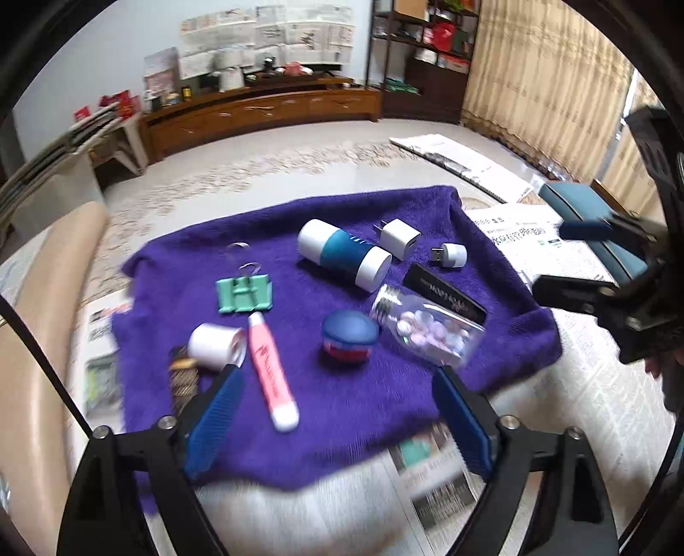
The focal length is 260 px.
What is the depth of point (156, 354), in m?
0.160
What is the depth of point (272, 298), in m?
0.212
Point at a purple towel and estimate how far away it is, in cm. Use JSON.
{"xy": [357, 412], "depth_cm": 16.2}
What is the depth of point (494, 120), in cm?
177.3
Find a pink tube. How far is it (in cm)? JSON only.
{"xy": [283, 410], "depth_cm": 15.0}
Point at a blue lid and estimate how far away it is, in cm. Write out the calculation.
Pixel: (345, 327)
Opposite edges: (323, 323), (378, 331)
Size in pixels = sqrt((378 - 323)^2 + (331 - 323)^2) = 56 px
Actual size ≈ 3.5 cm
Distance = focal length * actual size / size in pixels = 260 * 3.5 / 56 = 16.2 cm
